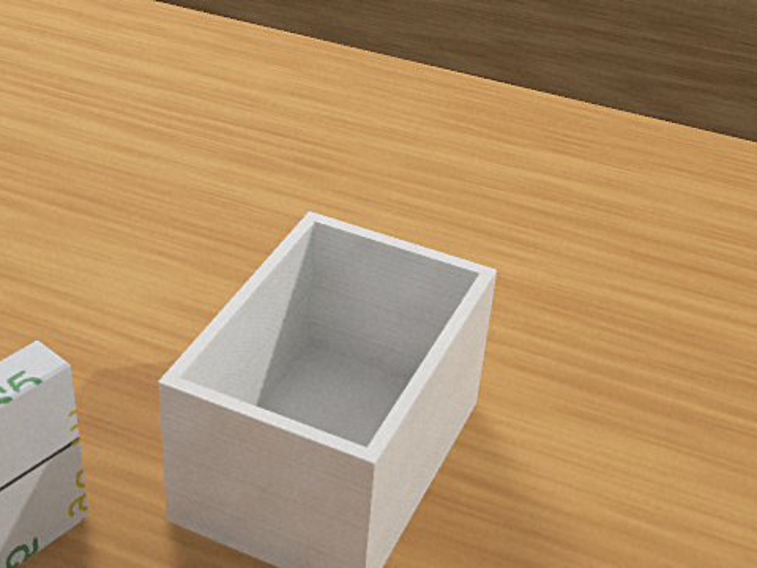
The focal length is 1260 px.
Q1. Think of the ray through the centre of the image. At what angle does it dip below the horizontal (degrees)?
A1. ~38 degrees

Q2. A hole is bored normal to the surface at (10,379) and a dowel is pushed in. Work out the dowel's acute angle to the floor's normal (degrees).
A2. ~0 degrees

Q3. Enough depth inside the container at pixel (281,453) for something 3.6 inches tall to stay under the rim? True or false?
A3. false

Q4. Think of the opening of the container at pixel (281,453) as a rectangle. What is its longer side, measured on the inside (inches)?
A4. ~2.8 inches

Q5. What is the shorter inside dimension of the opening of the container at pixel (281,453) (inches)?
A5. ~1.9 inches

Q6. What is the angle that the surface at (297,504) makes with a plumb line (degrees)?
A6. ~0 degrees

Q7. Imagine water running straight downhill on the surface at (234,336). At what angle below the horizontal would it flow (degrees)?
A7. ~90 degrees

